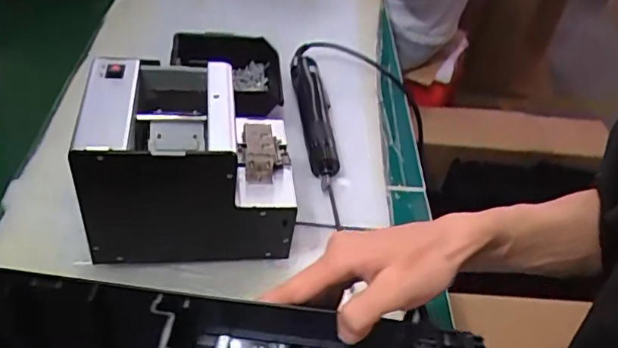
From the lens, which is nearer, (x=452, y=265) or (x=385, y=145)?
(x=452, y=265)

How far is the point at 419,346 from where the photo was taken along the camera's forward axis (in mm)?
320

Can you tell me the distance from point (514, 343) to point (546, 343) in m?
0.052

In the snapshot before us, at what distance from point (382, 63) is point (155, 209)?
0.457 m

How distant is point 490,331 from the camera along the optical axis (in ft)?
2.903

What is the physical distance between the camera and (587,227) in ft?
1.379

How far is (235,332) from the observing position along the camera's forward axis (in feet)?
1.143

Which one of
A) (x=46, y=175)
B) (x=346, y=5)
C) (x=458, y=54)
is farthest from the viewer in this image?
(x=458, y=54)

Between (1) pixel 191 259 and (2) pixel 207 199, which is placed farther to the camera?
(1) pixel 191 259

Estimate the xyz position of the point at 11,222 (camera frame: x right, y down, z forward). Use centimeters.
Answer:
(-29.2, 4.8, 52.4)

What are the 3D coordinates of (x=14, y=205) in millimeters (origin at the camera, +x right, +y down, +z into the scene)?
(-295, 32, 535)

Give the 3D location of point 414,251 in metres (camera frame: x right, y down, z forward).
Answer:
(0.066, 0.048, 0.331)

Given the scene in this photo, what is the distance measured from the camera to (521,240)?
0.387m

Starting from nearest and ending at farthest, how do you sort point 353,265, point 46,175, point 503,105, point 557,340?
point 353,265, point 46,175, point 557,340, point 503,105

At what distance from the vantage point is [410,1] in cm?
120.4

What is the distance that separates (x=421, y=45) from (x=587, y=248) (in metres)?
0.960

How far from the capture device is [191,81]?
1.588ft

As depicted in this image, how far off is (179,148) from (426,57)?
1003mm

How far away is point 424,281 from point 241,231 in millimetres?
206

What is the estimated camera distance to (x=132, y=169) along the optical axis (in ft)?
1.322

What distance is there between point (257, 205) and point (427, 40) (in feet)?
3.171

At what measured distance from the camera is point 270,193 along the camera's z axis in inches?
18.58
